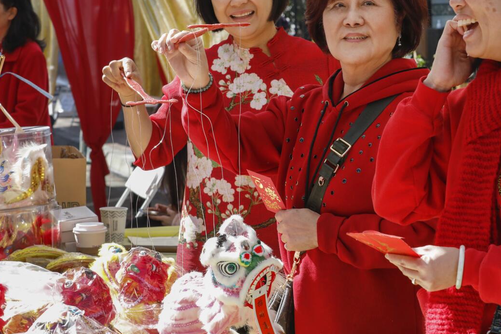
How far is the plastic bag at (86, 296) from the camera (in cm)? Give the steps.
Edge pixels: (57, 281), (115, 314)
Real span: about 16.1 cm
Apparent span = sqrt((115 - 57)^2 + (314 - 281)^2) = 67 px
Focal length: about 730 px
Distance from the camera = focal length * real span / apparent span = 730 * 16.1 / 67 = 175.4 cm
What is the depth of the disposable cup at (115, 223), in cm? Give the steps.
Edge pixels: (113, 206), (113, 243)
Real span: about 15.5 cm
Apparent span = 243 - 206 = 37 px
Distance from the camera = focal length * real span / apparent span = 730 * 15.5 / 37 = 305.8 cm
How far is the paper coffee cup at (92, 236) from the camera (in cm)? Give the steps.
Edge pixels: (72, 230), (107, 230)
Real span: about 12.9 cm
Apparent span = 107 - 72 = 35 px
Distance from the camera = focal length * real span / apparent span = 730 * 12.9 / 35 = 269.1 cm
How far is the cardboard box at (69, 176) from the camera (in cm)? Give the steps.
Edge pixels: (68, 145), (72, 207)
Real span: about 27.5 cm
Apparent span = sqrt((72 - 68)^2 + (207 - 145)^2) = 62 px
Distance from the camera = focal length * real span / apparent span = 730 * 27.5 / 62 = 323.8 cm
